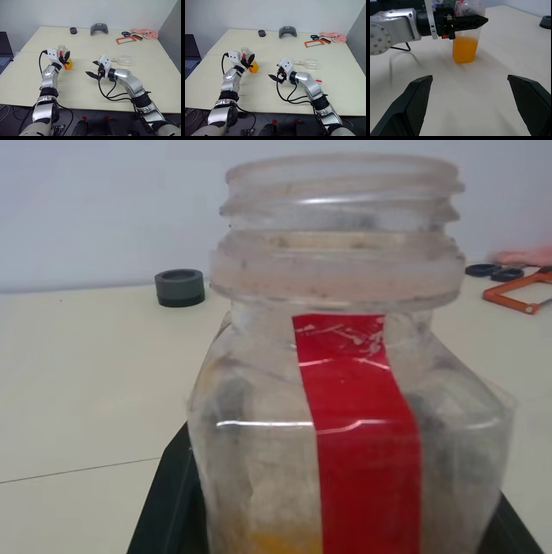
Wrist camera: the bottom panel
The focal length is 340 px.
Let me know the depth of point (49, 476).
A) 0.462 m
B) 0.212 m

B

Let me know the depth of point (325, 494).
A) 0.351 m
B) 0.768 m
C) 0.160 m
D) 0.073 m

D

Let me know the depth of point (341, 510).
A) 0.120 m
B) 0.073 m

B

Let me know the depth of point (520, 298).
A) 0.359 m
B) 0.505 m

B

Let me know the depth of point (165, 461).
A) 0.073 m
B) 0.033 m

A

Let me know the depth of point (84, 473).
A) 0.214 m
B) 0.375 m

A

